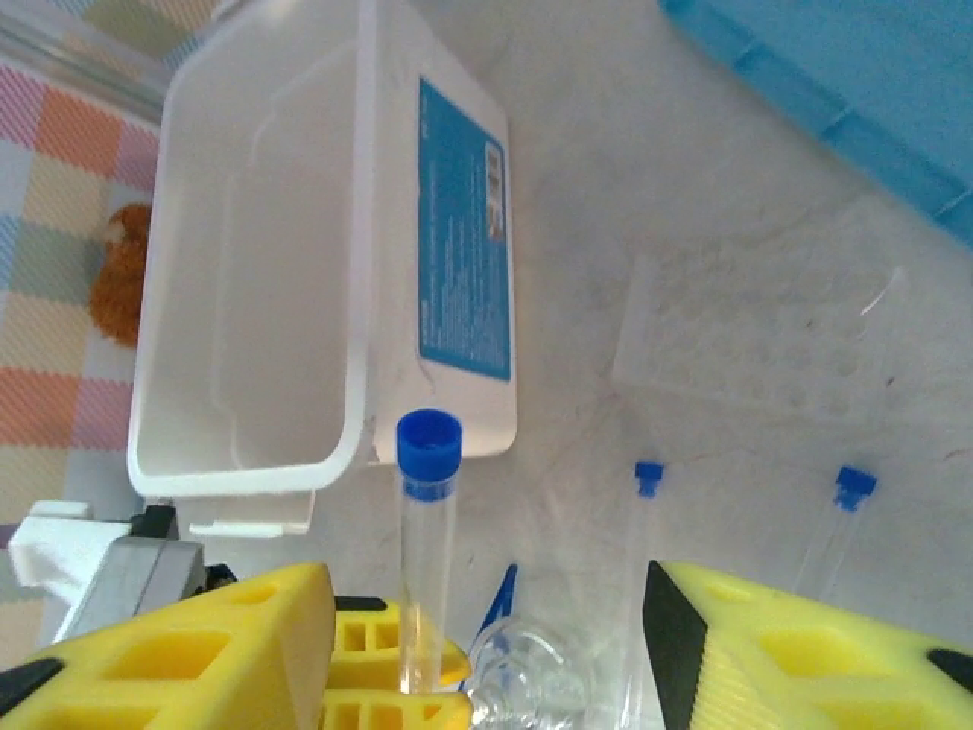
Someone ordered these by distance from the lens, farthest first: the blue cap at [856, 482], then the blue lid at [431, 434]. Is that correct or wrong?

correct

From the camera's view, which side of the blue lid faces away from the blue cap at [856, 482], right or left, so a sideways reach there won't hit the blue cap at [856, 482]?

left

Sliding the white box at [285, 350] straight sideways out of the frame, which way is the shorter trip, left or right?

left

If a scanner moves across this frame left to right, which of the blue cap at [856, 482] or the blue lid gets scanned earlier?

the blue lid

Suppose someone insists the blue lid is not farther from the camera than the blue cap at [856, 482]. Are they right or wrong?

right

